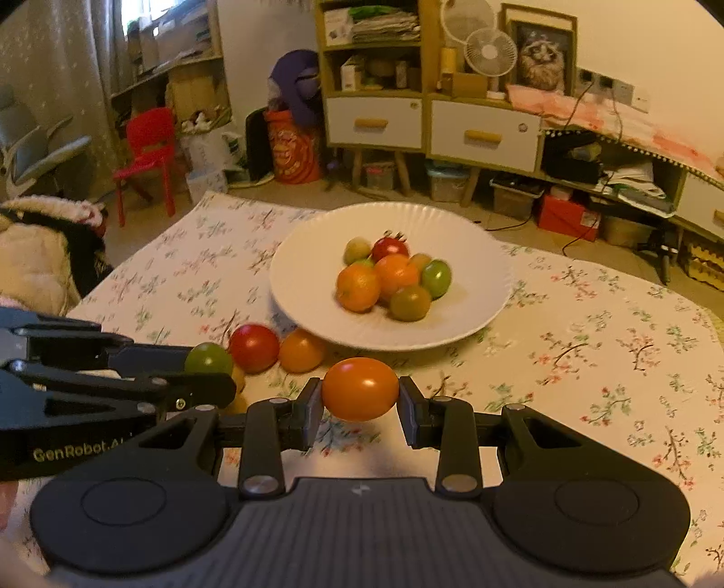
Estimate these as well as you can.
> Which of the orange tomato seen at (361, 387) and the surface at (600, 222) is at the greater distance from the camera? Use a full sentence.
Comparing the surface at (600, 222) and the orange tomato seen at (361, 387), the more distant object is the surface at (600, 222).
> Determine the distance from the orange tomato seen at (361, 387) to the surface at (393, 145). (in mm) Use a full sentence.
The direct distance between the orange tomato seen at (361, 387) and the surface at (393, 145) works out to 1119 millimetres.
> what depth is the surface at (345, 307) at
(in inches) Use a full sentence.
The distance from the camera to the surface at (345, 307) is 10.6 inches.
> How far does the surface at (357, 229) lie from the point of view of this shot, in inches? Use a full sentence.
Looking through the camera, the surface at (357, 229) is about 13.7 inches away.
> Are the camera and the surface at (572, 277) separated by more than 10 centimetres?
yep
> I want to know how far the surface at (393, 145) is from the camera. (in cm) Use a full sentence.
The distance from the camera to the surface at (393, 145) is 107.4 centimetres.
